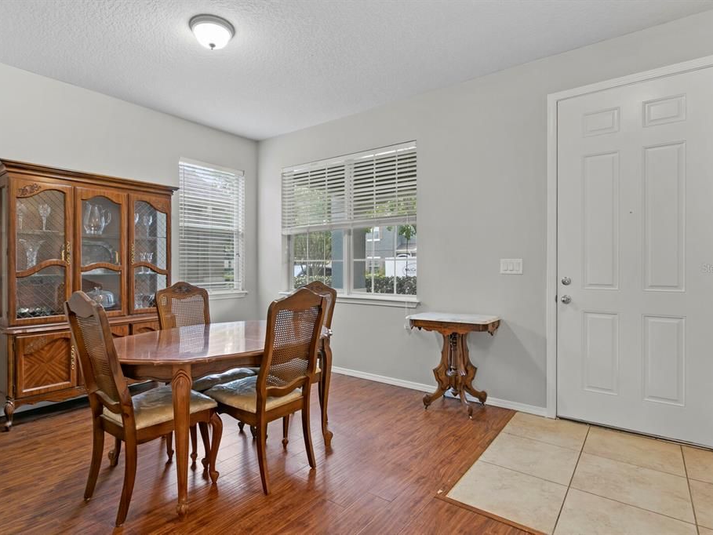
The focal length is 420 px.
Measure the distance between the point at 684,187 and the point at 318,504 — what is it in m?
2.94

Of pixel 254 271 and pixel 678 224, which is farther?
pixel 254 271

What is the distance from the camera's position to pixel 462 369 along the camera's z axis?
3351mm

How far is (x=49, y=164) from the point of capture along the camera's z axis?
3.51m

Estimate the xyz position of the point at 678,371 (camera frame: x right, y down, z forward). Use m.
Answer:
(2.10, 0.68, 2.78)

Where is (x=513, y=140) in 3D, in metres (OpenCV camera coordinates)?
(1.27, -1.03, 3.44)

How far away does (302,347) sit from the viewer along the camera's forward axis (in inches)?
88.7

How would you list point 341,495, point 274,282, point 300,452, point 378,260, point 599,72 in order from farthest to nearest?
point 274,282 → point 378,260 → point 599,72 → point 300,452 → point 341,495

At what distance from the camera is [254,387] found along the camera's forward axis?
2.34 meters

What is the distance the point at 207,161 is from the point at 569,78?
3.67 metres

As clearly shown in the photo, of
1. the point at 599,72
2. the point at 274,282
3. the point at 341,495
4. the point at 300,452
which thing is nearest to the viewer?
the point at 341,495

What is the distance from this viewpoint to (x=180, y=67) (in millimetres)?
3319

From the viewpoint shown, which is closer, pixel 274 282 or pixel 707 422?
pixel 707 422

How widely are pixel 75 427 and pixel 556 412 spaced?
3546 millimetres

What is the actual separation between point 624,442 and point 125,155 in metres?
4.74

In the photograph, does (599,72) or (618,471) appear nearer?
(618,471)

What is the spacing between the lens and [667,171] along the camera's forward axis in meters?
2.82

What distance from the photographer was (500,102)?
3.50 meters

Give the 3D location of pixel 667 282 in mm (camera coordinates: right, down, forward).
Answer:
(2056, 101, 2822)

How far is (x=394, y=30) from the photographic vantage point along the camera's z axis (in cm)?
285

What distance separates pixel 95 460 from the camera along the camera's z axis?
2009 millimetres

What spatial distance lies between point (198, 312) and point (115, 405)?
52.6 inches

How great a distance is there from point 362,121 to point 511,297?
7.58 feet
